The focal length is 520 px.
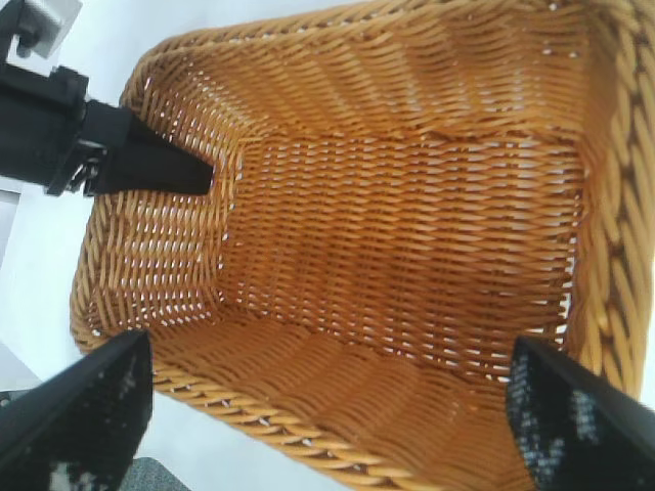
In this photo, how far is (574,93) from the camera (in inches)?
8.92

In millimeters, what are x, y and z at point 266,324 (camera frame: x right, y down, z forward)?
(-41, 58, 336)

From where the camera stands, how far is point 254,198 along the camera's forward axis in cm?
37.7

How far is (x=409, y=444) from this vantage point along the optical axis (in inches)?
7.98

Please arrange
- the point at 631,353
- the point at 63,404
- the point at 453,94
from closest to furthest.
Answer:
the point at 63,404 < the point at 631,353 < the point at 453,94

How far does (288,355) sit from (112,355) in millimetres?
188

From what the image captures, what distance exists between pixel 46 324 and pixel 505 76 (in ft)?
1.697

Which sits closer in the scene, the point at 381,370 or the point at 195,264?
the point at 381,370

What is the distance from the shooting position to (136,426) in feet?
0.369

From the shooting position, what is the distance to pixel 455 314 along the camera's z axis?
0.279 meters

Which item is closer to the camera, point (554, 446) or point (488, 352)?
point (554, 446)

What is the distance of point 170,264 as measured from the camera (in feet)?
1.133

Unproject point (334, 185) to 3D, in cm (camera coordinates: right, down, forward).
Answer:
(0.2, -3.1, 33.9)

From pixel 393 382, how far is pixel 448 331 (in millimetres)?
41

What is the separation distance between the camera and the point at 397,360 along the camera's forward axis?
289 mm

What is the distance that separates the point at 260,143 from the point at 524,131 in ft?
0.613

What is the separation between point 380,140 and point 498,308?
12.4cm

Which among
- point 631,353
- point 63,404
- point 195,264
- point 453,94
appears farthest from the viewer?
point 195,264

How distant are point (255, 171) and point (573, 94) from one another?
0.221 m

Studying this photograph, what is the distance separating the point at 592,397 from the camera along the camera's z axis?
9.1 centimetres

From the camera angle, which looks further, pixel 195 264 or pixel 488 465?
pixel 195 264

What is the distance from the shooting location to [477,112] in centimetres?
27.0

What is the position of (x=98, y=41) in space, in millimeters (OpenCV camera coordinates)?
(-261, -217, 597)
